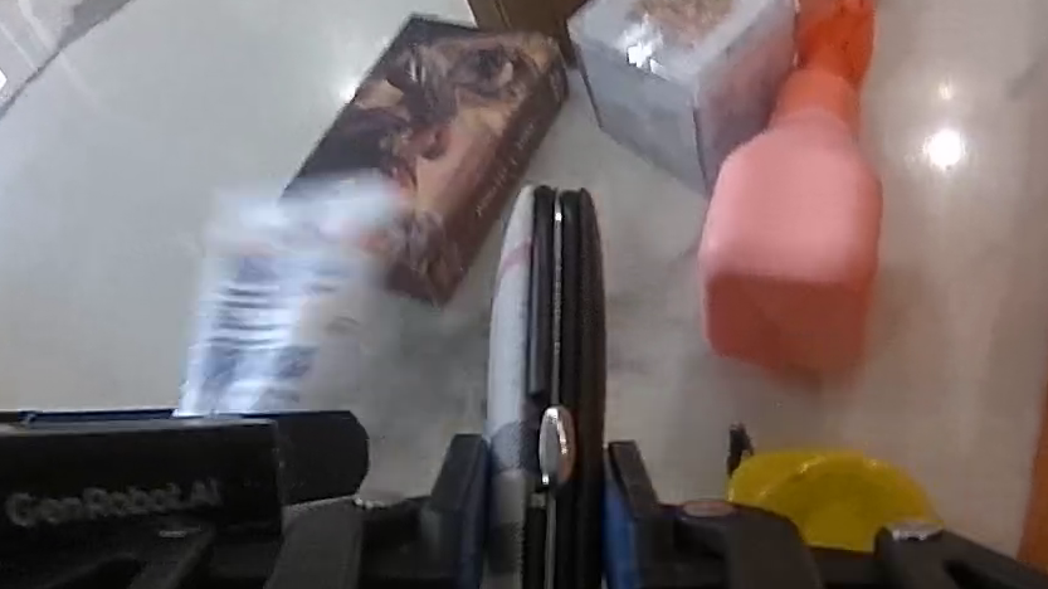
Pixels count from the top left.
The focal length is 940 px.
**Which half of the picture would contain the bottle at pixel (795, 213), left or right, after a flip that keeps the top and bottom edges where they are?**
left

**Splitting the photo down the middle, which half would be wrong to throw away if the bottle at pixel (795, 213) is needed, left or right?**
right

